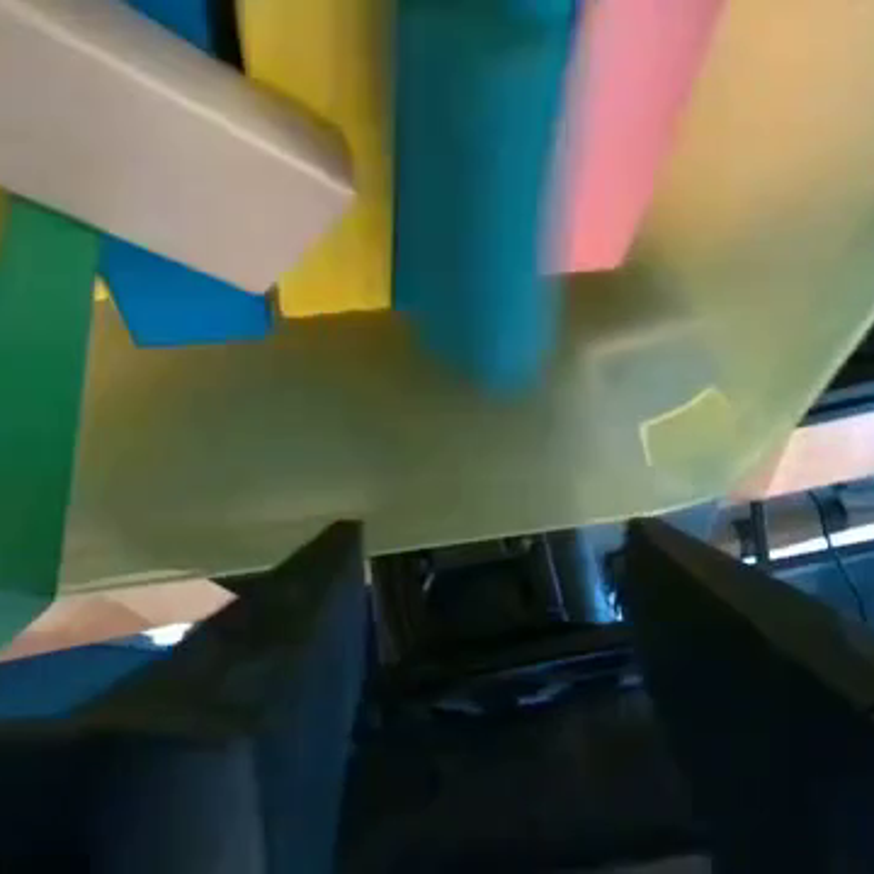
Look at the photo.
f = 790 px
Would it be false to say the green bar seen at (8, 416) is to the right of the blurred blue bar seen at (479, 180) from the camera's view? yes
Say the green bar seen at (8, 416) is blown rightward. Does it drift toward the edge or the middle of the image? the middle
